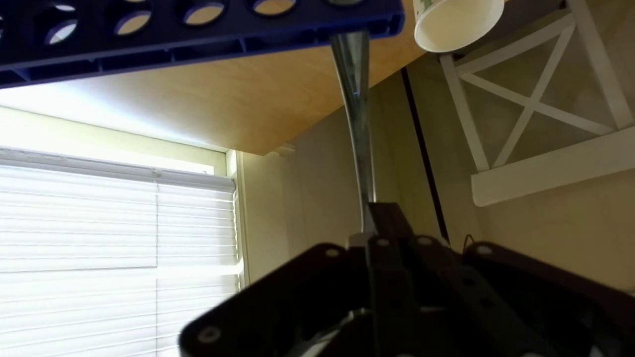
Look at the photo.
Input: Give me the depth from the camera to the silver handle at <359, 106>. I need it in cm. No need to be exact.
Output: 17 cm
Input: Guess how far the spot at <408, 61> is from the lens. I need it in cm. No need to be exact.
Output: 60 cm
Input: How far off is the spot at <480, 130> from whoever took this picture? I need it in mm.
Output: 1058 mm
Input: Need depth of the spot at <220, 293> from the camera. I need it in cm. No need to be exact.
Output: 78 cm
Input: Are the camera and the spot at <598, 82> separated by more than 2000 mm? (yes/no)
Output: no
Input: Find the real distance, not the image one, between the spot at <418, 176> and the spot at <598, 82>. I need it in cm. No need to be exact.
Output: 54 cm
